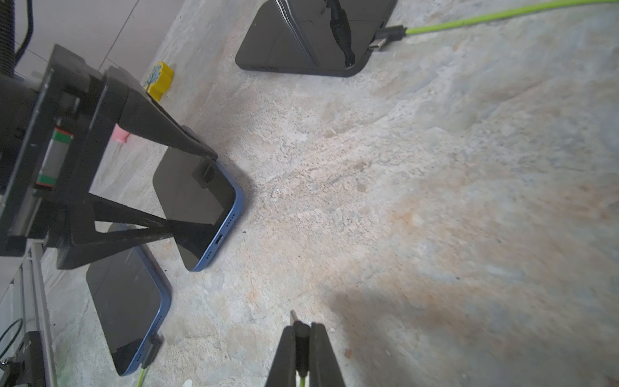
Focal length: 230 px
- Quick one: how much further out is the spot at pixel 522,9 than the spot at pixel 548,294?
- 0.04 metres
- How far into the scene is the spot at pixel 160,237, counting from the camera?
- 0.19 metres
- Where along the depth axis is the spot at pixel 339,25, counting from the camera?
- 0.18 metres
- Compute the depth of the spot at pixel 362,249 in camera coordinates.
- 0.12 metres
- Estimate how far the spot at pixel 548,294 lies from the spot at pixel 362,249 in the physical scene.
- 0.07 metres
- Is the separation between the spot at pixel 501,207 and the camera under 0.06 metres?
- no
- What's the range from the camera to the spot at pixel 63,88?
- 0.11 metres
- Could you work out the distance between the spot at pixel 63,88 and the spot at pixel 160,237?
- 0.12 metres
